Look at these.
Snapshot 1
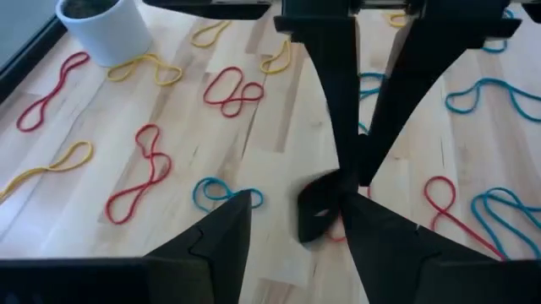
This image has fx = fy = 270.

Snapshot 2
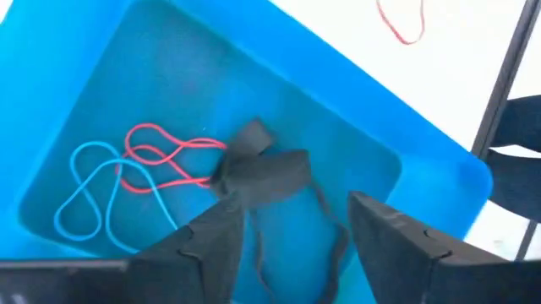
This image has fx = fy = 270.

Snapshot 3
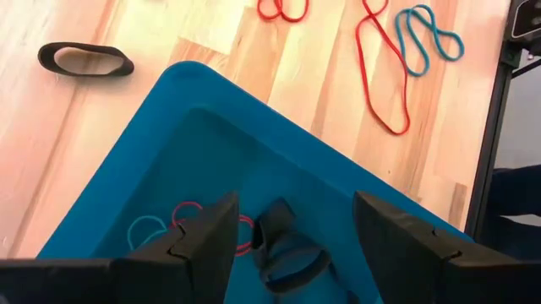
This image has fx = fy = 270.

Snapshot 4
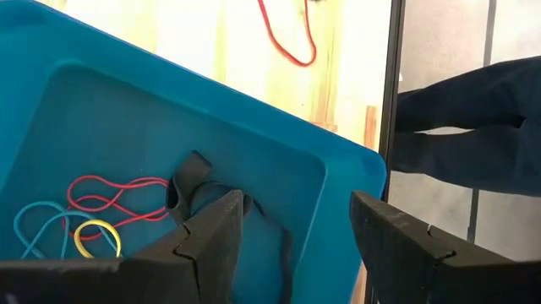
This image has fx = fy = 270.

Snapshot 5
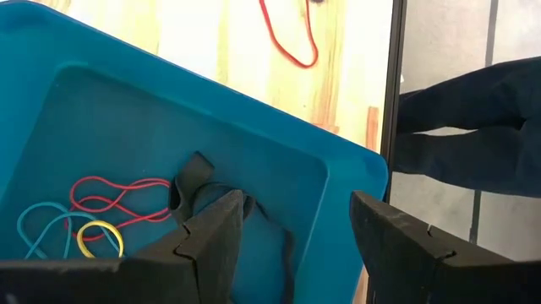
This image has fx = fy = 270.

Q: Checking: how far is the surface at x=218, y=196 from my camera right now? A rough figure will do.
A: 224 millimeters.
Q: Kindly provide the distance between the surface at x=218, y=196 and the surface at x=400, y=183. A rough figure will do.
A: 1425 millimeters.
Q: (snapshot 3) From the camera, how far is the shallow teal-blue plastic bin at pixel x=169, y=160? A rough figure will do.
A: 216 millimeters.
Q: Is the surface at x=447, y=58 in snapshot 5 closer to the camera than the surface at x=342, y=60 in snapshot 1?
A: No.
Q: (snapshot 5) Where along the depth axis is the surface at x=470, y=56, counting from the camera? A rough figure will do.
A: 1660 millimeters.
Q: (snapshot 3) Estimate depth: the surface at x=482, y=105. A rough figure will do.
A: 289 millimeters.
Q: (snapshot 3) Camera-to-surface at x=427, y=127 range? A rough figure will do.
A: 272 millimeters.
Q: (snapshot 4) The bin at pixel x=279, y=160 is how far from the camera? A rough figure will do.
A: 250 millimeters.
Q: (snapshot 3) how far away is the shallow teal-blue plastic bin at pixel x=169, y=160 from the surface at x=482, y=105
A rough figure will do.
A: 318 millimeters.
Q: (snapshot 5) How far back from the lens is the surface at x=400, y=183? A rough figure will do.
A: 1447 millimeters.
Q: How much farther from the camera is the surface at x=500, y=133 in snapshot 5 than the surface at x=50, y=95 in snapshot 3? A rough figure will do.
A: 429 millimeters.
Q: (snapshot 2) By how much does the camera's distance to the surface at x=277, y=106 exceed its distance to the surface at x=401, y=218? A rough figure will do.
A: 113 millimeters.
